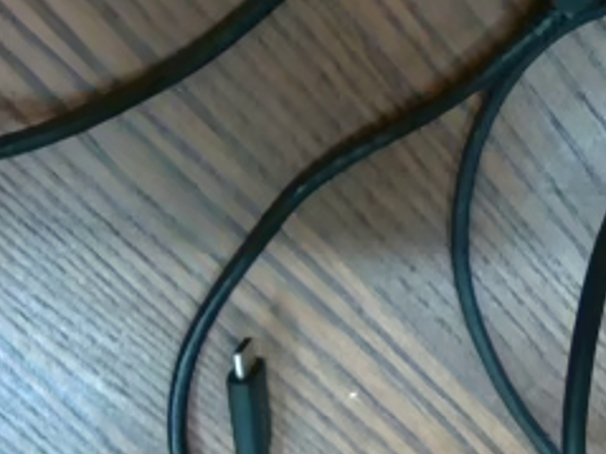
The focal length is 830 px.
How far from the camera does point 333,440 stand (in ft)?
0.711

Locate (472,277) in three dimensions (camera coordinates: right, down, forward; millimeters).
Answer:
(41, 12, 199)

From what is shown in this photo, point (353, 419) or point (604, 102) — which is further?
point (353, 419)

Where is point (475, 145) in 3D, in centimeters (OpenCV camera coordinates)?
(3.9, -1.9, 18.8)

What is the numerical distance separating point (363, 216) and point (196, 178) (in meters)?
0.038

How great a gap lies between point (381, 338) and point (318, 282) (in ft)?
0.069

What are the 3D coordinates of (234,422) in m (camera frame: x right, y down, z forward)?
(-0.016, 0.049, 0.211)

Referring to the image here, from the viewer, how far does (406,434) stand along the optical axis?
8.43 inches

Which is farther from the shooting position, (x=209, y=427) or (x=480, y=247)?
(x=209, y=427)

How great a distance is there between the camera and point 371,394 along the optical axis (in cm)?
21.1

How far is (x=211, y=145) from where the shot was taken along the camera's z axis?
0.646ft

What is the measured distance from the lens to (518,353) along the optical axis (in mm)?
204

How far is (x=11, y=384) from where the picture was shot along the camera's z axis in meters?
0.220

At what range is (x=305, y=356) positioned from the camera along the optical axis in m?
0.210

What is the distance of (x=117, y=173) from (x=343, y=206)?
50mm

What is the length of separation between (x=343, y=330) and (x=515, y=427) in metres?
0.053

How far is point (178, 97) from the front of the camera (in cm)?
19.4

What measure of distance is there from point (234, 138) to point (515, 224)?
0.067 metres

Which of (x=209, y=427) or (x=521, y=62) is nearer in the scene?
(x=521, y=62)

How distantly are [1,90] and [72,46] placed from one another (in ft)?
0.060

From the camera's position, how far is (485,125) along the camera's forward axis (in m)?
0.186
